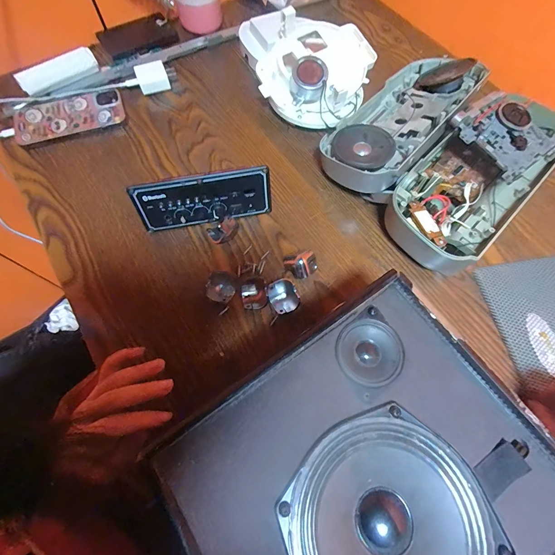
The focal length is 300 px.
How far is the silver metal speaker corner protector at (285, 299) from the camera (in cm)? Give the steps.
Edge pixels: (275, 280), (289, 313)
Actual size ≈ 3.9 cm
Size in the image = sqrt((289 - 275)^2 + (313 - 280)^2) = 36 px
Distance from the camera = focal length * actual size / size in the image = 300 * 3.9 / 36 = 32.5 cm
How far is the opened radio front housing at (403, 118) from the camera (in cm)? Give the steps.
Edge pixels: (345, 188), (476, 61)
Actual size ≈ 24.9 cm
Size in the image = sqrt((476 - 345)^2 + (188 - 61)^2) = 182 px
Distance from the camera = focal length * actual size / size in the image = 300 * 24.9 / 182 = 41.0 cm
